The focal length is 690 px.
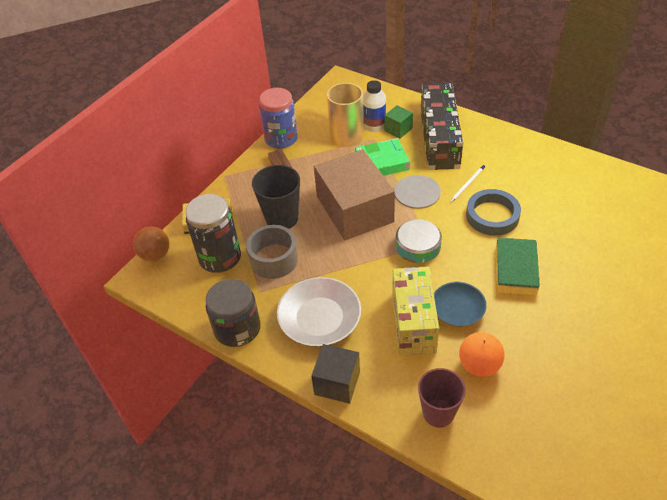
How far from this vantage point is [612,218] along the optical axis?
1.32 meters

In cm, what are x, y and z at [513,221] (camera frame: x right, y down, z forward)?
(33.9, -5.4, 130.2)

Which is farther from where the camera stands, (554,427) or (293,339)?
(293,339)

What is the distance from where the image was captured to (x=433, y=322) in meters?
1.10

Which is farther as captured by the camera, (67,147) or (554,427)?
(67,147)

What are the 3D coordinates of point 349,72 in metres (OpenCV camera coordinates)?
(0.040, -0.434, 1.682)

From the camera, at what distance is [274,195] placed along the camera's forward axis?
53.75 inches

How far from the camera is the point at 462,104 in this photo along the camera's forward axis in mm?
3039

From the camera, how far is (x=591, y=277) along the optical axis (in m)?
1.24

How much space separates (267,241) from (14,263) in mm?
1643

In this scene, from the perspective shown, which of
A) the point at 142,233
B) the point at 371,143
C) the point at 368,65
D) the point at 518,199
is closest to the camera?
the point at 142,233

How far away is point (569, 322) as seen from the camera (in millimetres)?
1176

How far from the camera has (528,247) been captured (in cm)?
125.3

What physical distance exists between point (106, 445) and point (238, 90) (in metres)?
1.13

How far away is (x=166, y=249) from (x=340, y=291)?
0.34 meters

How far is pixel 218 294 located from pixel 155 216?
0.64 meters

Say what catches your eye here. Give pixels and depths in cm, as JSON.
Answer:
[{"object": "pen", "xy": [468, 183], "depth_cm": 139.9}]

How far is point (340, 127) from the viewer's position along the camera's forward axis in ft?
4.80
